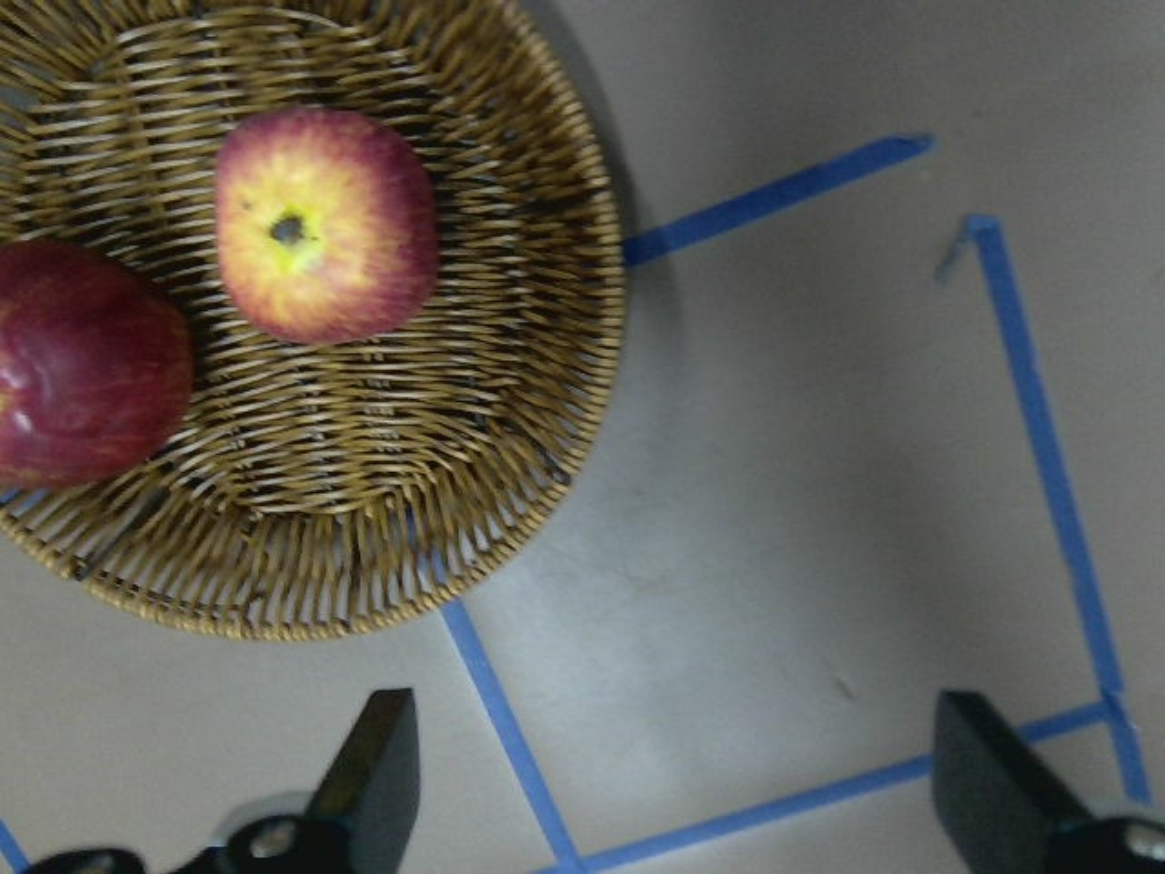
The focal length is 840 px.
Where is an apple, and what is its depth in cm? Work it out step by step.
Position in the image: (324, 213)
Edge pixels: (326, 110), (326, 343)
Apparent span = 343 - 110 = 233 px
Physical span ≈ 6.4 cm
Depth = focal length × physical span / apparent span = 840 × 6.4 / 233 = 23.1 cm
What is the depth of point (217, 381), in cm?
28.9
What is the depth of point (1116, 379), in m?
0.29
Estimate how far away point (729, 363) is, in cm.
29.2
